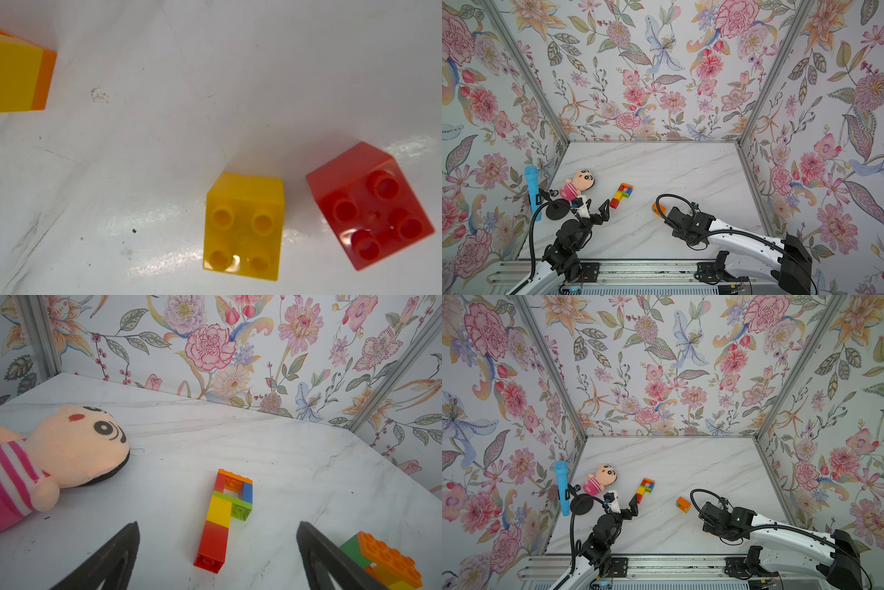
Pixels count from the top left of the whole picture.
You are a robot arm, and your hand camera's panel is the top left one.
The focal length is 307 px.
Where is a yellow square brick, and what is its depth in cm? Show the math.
Pixel: (243, 227)
Endpoints: (205, 222), (282, 229)
Size in the image = sqrt((282 - 205)**2 + (229 - 222)**2) = 77 px
True size ~ 3.1 cm
Depth = focal length * true size / size in the image = 307 * 3.1 / 77 = 12.4 cm
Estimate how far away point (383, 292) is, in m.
0.159
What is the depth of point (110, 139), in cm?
17.1
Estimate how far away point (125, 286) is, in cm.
18.4
